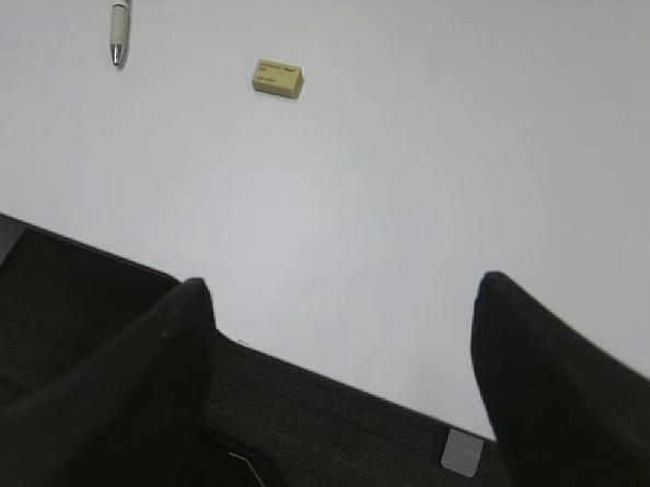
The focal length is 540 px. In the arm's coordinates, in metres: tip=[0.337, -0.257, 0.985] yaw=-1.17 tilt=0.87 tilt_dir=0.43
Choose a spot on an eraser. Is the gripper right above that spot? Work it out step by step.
Eraser: at (278, 79)
Spot straight below the gripper: (360, 444)
Offset right in the image ≈ -0.050 m
Offset up in the image ≈ 0.217 m
Image right, in the arm's axes = (cos(yaw), sin(yaw)) = (cos(-1.17), sin(-1.17)) = (0.390, -0.921)
Image up, in the arm's axes = (-sin(yaw), cos(yaw)) = (0.921, 0.390)
Move = offset right × image right + offset up × image up = -0.050 × (0.390, -0.921) + 0.217 × (0.921, 0.390) = (0.180, 0.131) m
Target = tip + move = (0.337, -0.257) + (0.180, 0.131) = (0.517, -0.126) m
Length of the move = √(0.180² + 0.131²) = 0.223 m
Lined up (within 0.02 m)? 0.223 ≥ 0.02, so no
